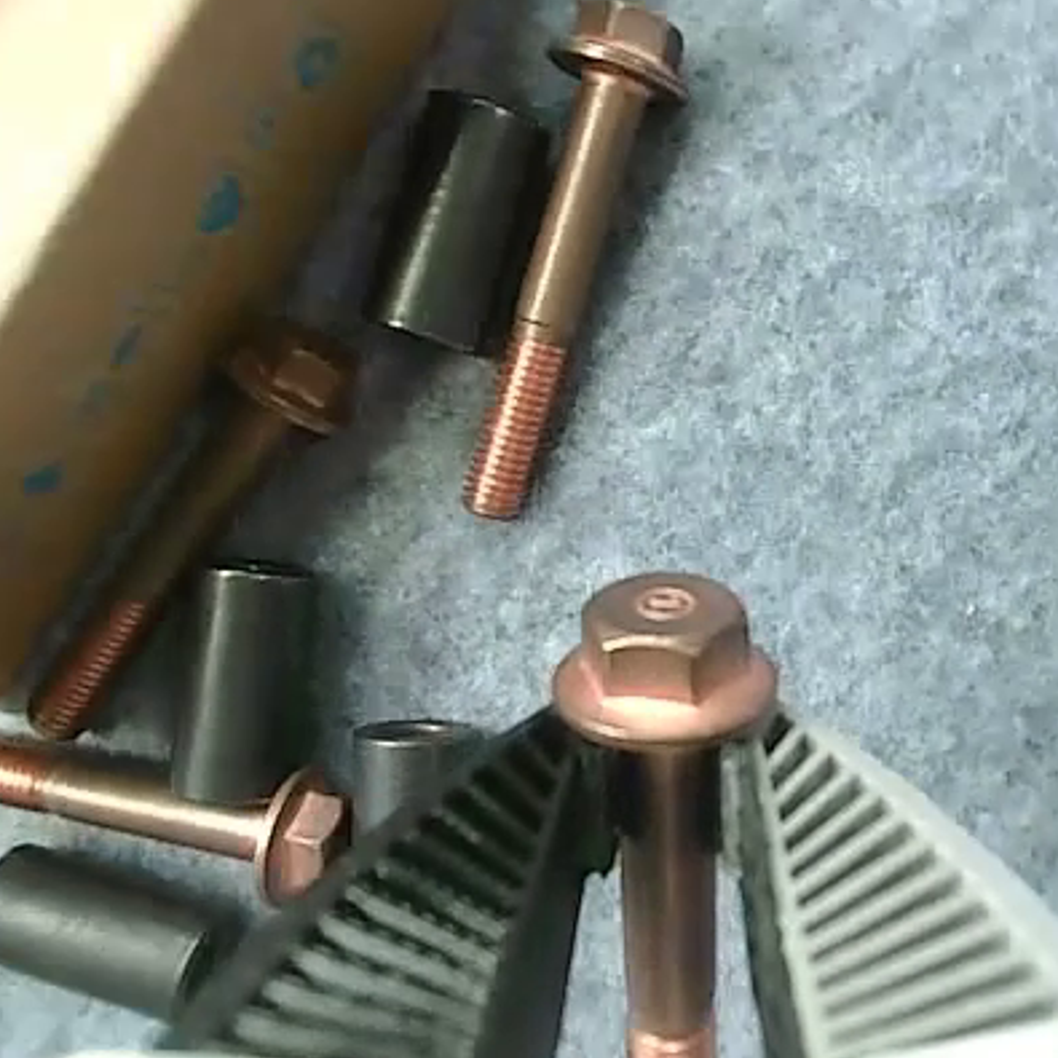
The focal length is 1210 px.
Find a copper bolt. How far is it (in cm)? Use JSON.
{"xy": [622, 52], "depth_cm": 16.6}
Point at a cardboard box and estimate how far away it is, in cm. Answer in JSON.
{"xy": [116, 100], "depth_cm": 13.3}
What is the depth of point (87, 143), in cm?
13.3
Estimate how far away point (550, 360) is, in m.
0.176
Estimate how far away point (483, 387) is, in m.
0.185
